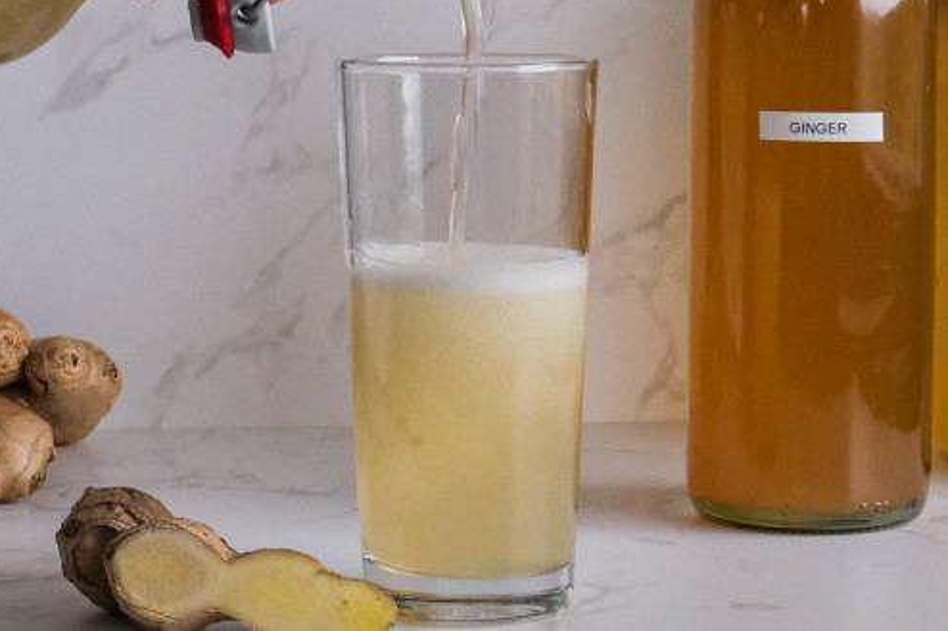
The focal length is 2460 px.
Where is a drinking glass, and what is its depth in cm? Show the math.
Pixel: (467, 325)
Edges: (467, 60), (471, 620)
Size in the image = √((471 - 467)² + (620 - 60)²) = 560 px
Actual size ≈ 15.3 cm
Depth = focal length × actual size / size in the image = 2460 × 15.3 / 560 = 67.2 cm
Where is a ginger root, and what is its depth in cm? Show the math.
Pixel: (104, 530)
Edges: (60, 555), (202, 524)
Size in the image = √((202 - 60)² + (555 - 524)²) = 145 px
Actual size ≈ 4.0 cm
Depth = focal length × actual size / size in the image = 2460 × 4.0 / 145 = 67.9 cm
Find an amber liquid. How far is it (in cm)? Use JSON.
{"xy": [808, 246], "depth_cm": 75.5}
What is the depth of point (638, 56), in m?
0.911
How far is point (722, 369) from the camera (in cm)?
77.1
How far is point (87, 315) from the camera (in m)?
0.903
